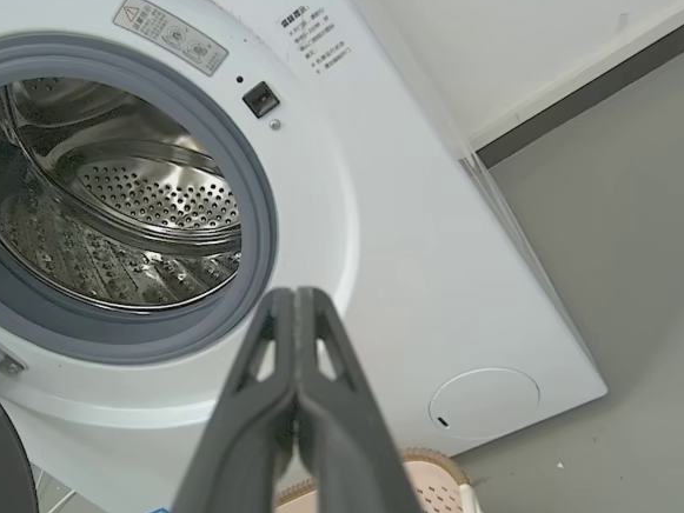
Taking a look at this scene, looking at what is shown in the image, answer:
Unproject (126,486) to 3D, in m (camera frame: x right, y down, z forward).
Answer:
(-0.275, 0.293, 0.710)

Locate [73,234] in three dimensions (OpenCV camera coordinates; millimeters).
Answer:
(-426, -36, 886)

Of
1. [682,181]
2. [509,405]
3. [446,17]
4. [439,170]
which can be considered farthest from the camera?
[446,17]

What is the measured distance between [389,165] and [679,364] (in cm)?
41.5

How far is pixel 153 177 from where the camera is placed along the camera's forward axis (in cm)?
90.7

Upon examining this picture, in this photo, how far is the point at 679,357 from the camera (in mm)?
656

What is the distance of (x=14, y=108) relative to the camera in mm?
839

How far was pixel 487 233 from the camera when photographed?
0.514 m

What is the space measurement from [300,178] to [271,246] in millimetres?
77

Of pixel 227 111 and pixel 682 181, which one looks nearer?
pixel 227 111

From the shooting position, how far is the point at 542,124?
42.57 inches

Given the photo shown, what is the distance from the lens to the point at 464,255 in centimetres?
52.6

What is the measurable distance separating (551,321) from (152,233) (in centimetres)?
63.1

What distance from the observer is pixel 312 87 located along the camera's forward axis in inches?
17.13

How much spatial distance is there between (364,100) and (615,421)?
45.0 centimetres

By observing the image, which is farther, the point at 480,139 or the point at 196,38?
the point at 480,139

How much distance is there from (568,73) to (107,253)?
32.81 inches

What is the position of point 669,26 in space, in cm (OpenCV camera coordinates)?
(53.1, -37.7, 100.1)

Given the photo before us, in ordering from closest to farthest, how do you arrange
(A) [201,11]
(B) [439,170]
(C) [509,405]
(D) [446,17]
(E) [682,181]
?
(A) [201,11], (B) [439,170], (C) [509,405], (E) [682,181], (D) [446,17]

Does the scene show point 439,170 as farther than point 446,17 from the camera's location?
No

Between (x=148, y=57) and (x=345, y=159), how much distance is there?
17.2cm

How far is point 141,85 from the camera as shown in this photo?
1.462ft

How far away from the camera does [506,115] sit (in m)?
1.079
